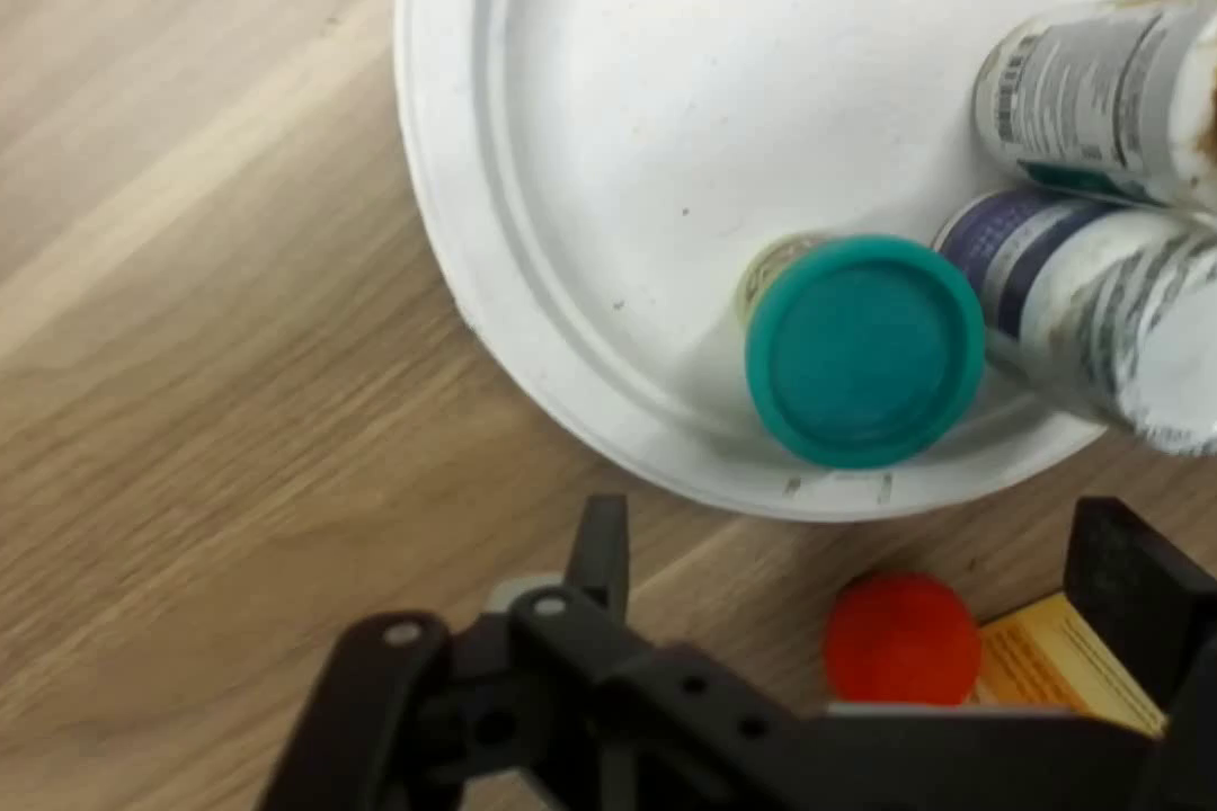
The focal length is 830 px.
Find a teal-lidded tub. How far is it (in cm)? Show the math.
Location: (867, 353)
Endpoints: (744, 352), (985, 352)
Span in the image = 985 - 744 = 241 px
True span ≈ 5.1 cm
Depth = focal length · true span / span in the image = 830 · 5.1 / 241 = 17.6 cm
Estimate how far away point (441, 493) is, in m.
0.230
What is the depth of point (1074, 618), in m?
0.254
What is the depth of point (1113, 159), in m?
0.154
